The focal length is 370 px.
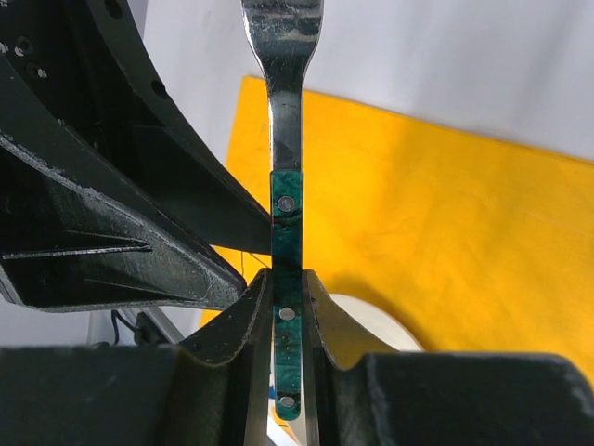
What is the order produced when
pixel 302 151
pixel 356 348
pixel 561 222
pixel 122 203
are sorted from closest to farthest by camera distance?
pixel 356 348, pixel 122 203, pixel 302 151, pixel 561 222

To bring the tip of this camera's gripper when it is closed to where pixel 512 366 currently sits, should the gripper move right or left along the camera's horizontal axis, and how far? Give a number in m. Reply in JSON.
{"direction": "right", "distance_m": 0.024}

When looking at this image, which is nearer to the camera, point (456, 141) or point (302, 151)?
point (302, 151)

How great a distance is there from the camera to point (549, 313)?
25.1cm

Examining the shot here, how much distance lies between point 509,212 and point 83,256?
26.6 cm

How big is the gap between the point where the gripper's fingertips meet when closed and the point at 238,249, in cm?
2.4

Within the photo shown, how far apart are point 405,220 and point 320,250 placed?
98mm

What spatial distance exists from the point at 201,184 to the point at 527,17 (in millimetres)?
250

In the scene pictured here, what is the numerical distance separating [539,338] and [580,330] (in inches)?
0.99

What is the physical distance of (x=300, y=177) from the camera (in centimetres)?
13.1

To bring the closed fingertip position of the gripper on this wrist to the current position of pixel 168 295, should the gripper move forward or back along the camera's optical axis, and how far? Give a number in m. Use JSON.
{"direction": "back", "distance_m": 0.022}

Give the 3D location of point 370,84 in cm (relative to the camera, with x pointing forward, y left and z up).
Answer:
(32.3, -6.6, 12.6)

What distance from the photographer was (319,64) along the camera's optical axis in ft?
1.17

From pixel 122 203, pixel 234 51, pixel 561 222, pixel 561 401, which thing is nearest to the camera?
pixel 561 401

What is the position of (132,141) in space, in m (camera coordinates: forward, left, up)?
(0.147, 0.067, 0.034)

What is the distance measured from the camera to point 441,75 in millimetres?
283

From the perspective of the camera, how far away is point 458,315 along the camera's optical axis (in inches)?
11.47

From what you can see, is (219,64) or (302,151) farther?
(219,64)

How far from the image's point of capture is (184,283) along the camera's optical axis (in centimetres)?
12.2

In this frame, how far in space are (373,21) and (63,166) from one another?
0.30 m

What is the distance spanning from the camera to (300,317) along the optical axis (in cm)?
14.4

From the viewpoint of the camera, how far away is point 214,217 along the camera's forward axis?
15.2 cm

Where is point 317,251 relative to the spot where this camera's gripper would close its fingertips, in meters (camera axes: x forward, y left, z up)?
(0.230, -0.025, -0.006)

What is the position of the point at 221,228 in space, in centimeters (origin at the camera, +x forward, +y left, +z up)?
(15.3, 3.2, -0.1)

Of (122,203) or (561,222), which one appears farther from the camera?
(561,222)

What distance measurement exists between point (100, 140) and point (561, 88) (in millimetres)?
274

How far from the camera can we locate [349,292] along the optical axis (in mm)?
359
